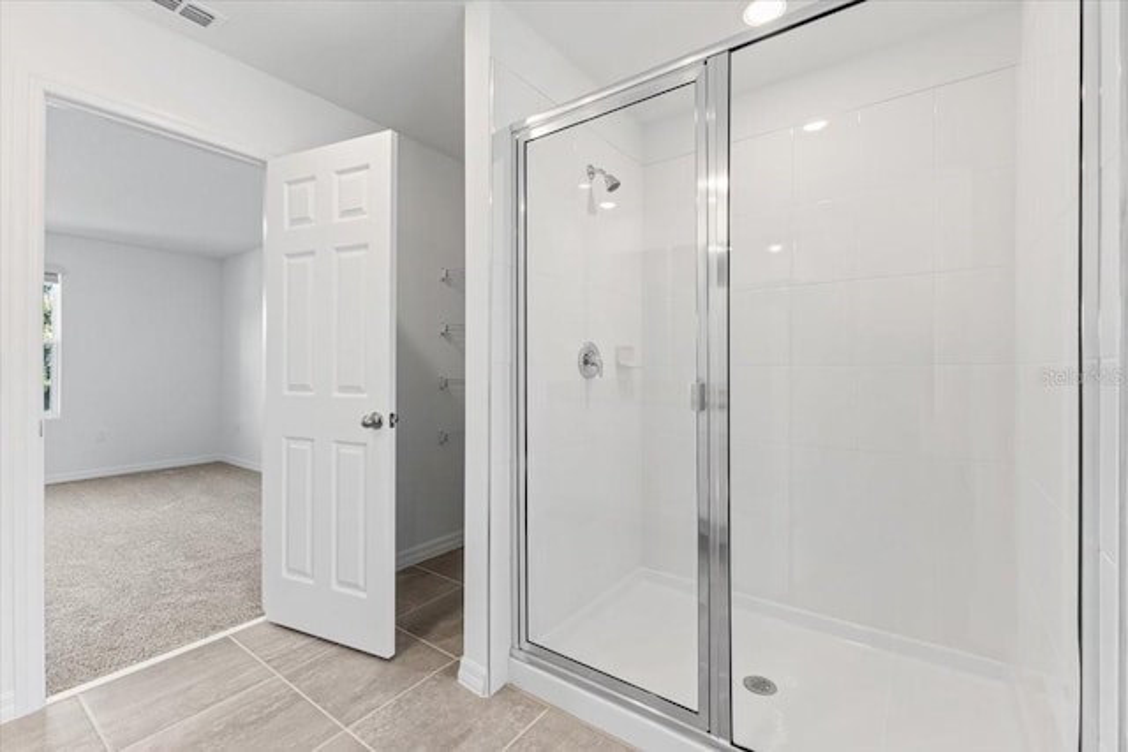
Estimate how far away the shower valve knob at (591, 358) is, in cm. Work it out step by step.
Opposite edges: (589, 341), (589, 379)
True span ≈ 15.4 cm
Apparent span = 379 - 341 = 38 px
Focal length ≈ 510 px
Depth = focal length × true span / apparent span = 510 × 15.4 / 38 = 206.7 cm
